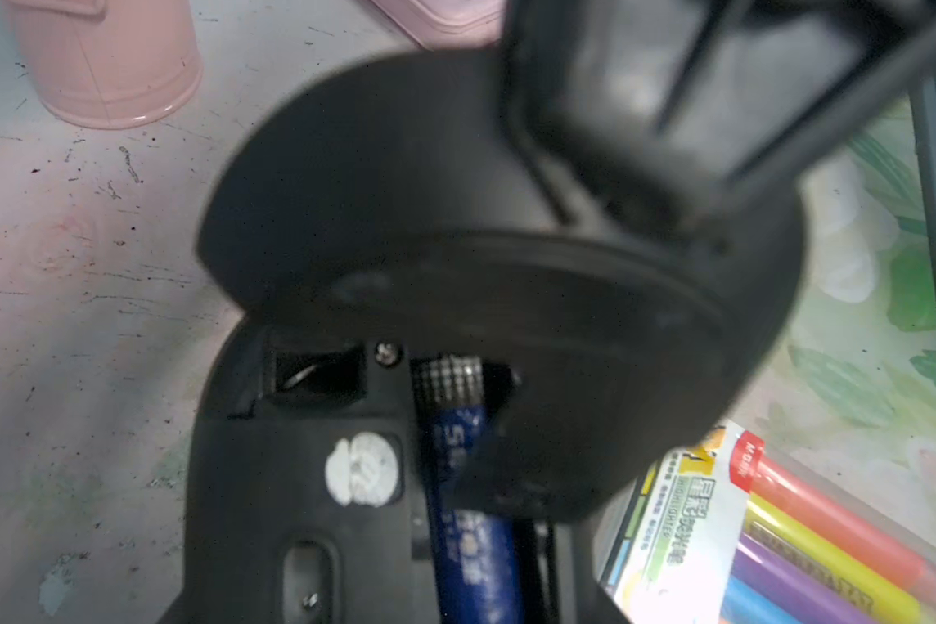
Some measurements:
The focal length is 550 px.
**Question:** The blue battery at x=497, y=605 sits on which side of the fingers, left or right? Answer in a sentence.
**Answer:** With the gripper as reference, the blue battery at x=497, y=605 sits to the right.

